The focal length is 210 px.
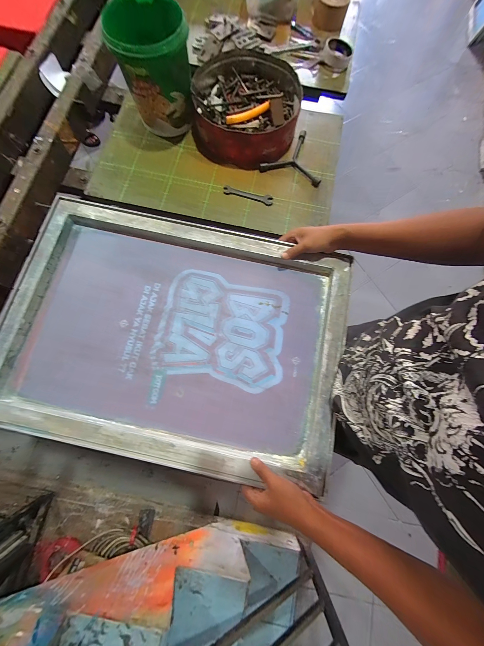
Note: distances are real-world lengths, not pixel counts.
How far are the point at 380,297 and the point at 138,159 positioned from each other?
1.575m

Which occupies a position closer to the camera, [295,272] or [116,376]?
[116,376]

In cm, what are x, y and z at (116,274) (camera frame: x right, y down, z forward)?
(-27.4, -10.7, 46.1)

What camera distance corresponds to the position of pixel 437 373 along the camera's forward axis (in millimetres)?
240

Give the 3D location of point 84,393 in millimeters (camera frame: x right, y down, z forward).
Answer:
(-307, 137, 409)

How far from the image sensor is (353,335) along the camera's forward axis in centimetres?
54.8

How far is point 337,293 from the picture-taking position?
0.444m

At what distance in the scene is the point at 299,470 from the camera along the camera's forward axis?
0.376 metres

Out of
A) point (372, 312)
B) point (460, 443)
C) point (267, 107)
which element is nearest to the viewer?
point (460, 443)

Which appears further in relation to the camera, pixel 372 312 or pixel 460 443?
pixel 372 312

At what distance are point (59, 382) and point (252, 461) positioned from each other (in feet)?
1.310

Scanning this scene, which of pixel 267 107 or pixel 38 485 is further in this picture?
pixel 38 485

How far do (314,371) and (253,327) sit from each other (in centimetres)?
15.4

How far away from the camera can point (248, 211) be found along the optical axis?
20.37 inches

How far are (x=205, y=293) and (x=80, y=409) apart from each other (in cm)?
33.0

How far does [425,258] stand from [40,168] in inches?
32.65

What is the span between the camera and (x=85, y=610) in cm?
65.0

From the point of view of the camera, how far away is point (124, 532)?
104.4 cm

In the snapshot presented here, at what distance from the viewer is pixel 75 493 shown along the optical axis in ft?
3.705

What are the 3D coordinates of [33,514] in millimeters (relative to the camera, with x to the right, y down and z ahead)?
(-1042, 958, 1055)

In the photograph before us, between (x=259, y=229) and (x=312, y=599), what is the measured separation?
1.675m

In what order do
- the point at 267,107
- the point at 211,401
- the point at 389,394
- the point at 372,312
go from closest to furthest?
1. the point at 389,394
2. the point at 211,401
3. the point at 267,107
4. the point at 372,312

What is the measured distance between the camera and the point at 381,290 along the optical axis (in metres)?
1.462
